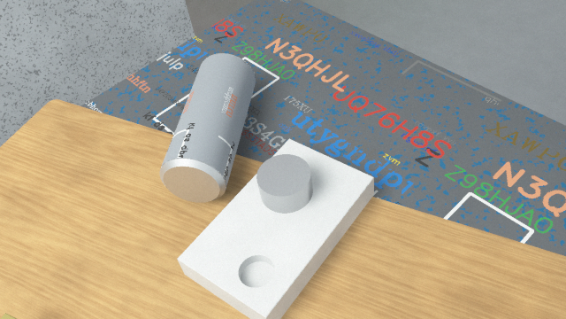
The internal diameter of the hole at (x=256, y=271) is 2.5 centimeters.
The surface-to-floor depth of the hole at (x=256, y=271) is 0.9 centimeters.
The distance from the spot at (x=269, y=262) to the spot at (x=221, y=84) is 16.2 centimeters.
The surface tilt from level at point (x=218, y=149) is 51°.
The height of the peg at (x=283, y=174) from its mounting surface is 2.1 centimeters.
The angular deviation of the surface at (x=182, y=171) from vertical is 0°.
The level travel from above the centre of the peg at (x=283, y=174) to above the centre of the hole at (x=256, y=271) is 7.0 centimeters.
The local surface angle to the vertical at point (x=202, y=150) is 65°.
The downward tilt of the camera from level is 48°.
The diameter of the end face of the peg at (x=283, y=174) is 4.0 centimeters.
